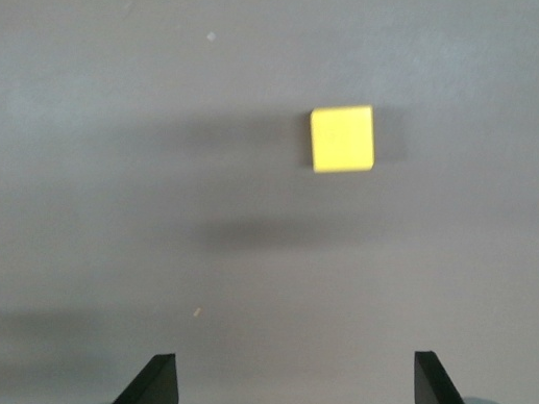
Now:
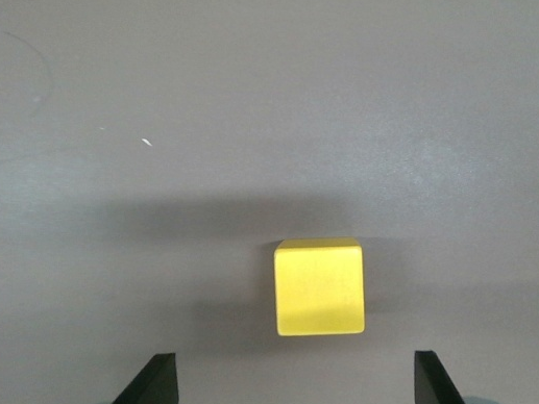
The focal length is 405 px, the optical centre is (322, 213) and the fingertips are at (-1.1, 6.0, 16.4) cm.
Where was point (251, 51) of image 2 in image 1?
out of view
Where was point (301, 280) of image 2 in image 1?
[329, 131]
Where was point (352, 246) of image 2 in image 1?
[366, 106]
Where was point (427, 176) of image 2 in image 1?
[423, 57]
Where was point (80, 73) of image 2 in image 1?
out of view
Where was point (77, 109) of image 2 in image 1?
[157, 12]
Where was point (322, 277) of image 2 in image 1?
[344, 129]
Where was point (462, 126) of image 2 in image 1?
[452, 14]
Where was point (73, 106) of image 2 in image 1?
[153, 10]
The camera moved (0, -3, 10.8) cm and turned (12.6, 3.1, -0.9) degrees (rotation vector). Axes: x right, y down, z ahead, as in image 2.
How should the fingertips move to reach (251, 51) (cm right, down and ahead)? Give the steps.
Same point in image 1: out of view, so can't triangulate
Estimated depth ≈ 26.6 cm
Right of the camera = (x − centre x) × depth ÷ focal length = (251 − 322) × 26.6 ÷ 405 = -4.7 cm
Down from the camera = (y − centre y) × depth ÷ focal length = (51 − 213) × 26.6 ÷ 405 = -10.6 cm
From the fingertips = (right, down, depth) − fingertips = (-4.7, -10.6, 26.6) − (-1.1, 6.0, 16.4) = (-3.6, -16.6, 10.2) cm
Would the fingertips close on that exact spot? no
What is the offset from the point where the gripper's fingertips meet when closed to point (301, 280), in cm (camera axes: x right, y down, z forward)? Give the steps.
Same point in image 1: (329, 131)
Lens distortion: small
With the camera's turn undone = (329, 131) rotated by (-12.6, -3.1, 0.9) degrees = (308, 221)
Disparity in y = 221 − 280 = -59 px
Pixels from centre = 221 − 213 = 8 px
Depth = (focal length × move down − pixels from centre × move ahead) ÷ disparity = (405 × (-3) − 8 × 10.8) ÷ (-59) = (-1215 − 86.4) ÷ (-59) = -1301.4 ÷ (-59) = 22.1 cm
Right of the camera = (x − centre x) × depth ÷ focal length = (301 − 322) × 22.1 ÷ 405 = -1.1 cm
Down from the camera = (y − centre y) × depth ÷ focal length = (280 − 213) × 22.1 ÷ 405 = 3.7 cm
From the fingertips = (right, down, depth) − fingertips = (-1.1, 3.7, 22.1) − (-1.1, 6.0, 16.4) = (0.0, -2.3, 5.7) cm
Would the fingertips close on that exact spot? no
